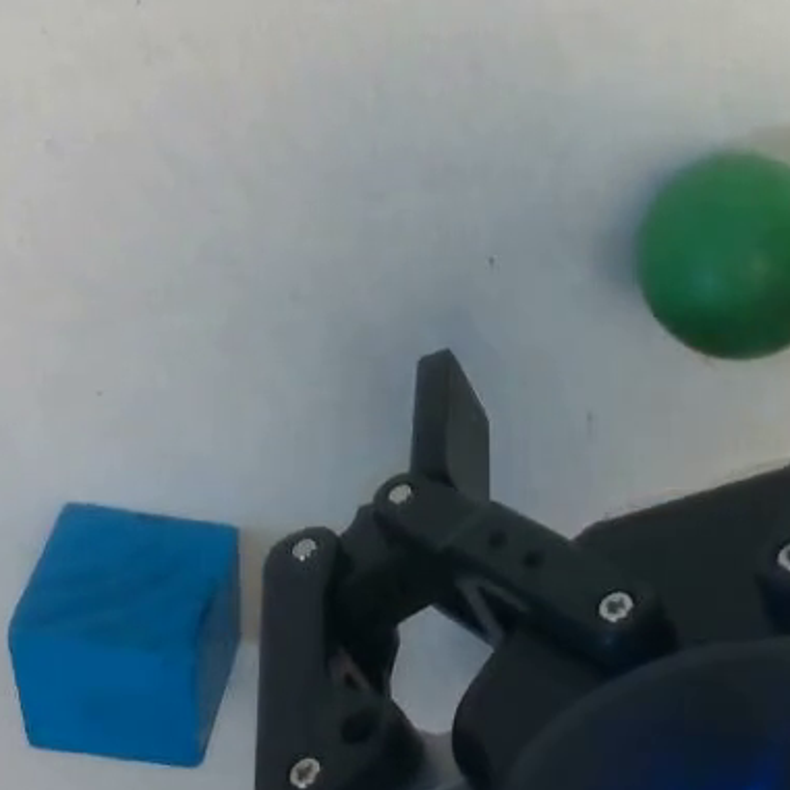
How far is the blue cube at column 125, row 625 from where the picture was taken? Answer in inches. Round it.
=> 13 inches
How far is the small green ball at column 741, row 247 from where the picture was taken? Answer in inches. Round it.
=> 10 inches
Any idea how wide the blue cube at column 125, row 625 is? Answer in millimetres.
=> 66 millimetres
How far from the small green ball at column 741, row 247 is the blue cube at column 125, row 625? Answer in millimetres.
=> 190 millimetres
